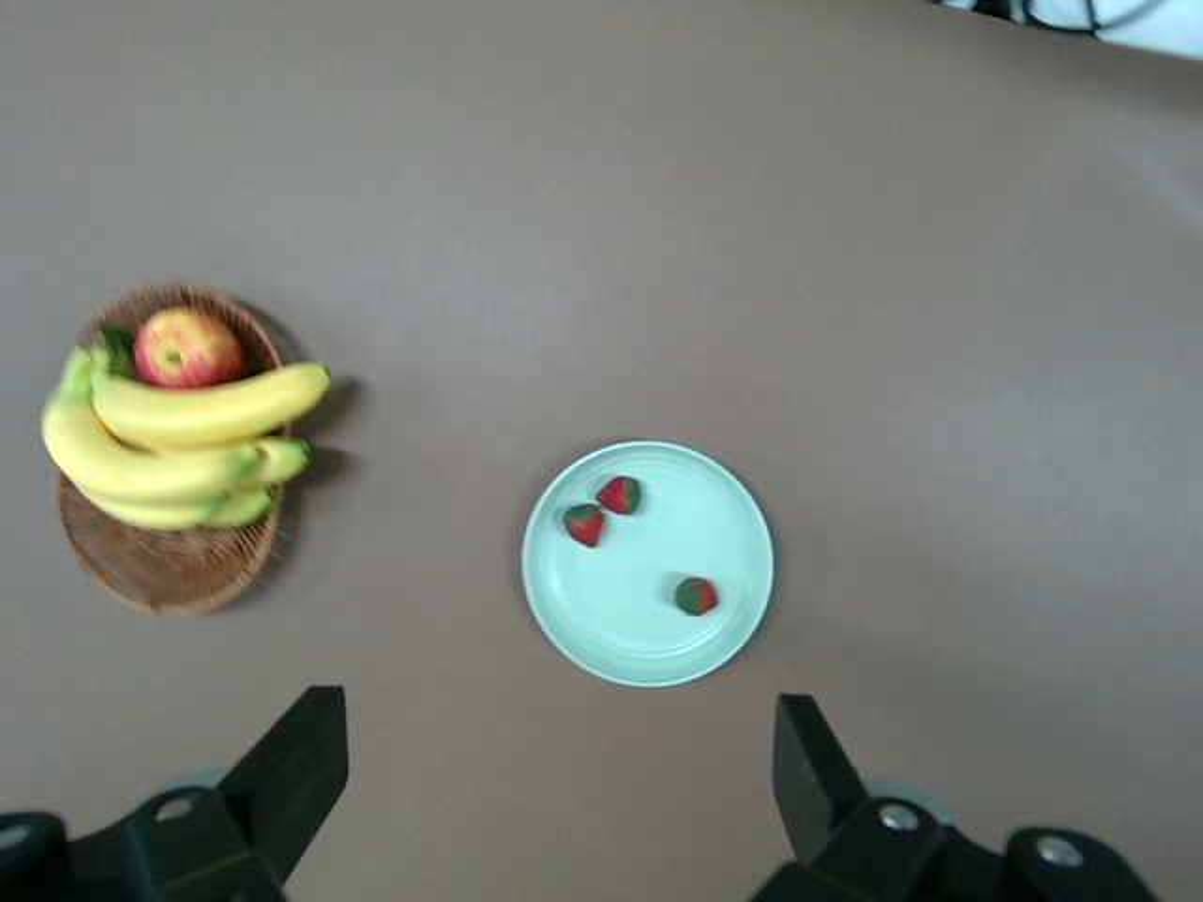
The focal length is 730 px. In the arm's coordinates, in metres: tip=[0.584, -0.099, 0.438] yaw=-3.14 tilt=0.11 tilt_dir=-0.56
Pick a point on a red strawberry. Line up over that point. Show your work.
Red strawberry: pixel (583, 521)
Spot straight below the gripper: (644, 517)
Offset right in the image ≈ -0.047 m
Offset up in the image ≈ -0.001 m
Image right, in the arm's axes = (cos(yaw), sin(yaw)) = (cos(-3.14), sin(-3.14)) = (-1.000, -0.002)
Image up, in the arm's axes = (-sin(yaw), cos(yaw)) = (0.002, -1.000)
Move = offset right * image right + offset up * image up = -0.047 * (-1.000, -0.002) + (-0.001) * (0.002, -1.000) = (0.047, 0.001) m
Target = tip + move = (0.584, -0.099) + (0.047, 0.001) = (0.631, -0.098) m
Length of the move = sqrt(0.047^2 + 0.001^2) = 0.047 m
Lined up before moving (within 0.02 m)? 0.047 >= 0.02, so no
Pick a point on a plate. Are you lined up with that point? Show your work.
Plate: pixel (598, 600)
Spot straight below the gripper: (644, 517)
Offset right in the image ≈ -0.038 m
Offset up in the image ≈ -0.069 m
Image right, in the arm's axes = (cos(yaw), sin(yaw)) = (cos(-3.14), sin(-3.14)) = (-1.000, -0.002)
Image up, in the arm's axes = (-sin(yaw), cos(yaw)) = (0.002, -1.000)
Move = offset right * image right + offset up * image up = -0.038 * (-1.000, -0.002) + (-0.069) * (0.002, -1.000) = (0.038, 0.069) m
Target = tip + move = (0.584, -0.099) + (0.038, 0.069) = (0.622, -0.030) m
Length of the move = sqrt(0.038^2 + 0.069^2) = 0.079 m
Lined up (within 0.02 m)? 0.079 >= 0.02, so no
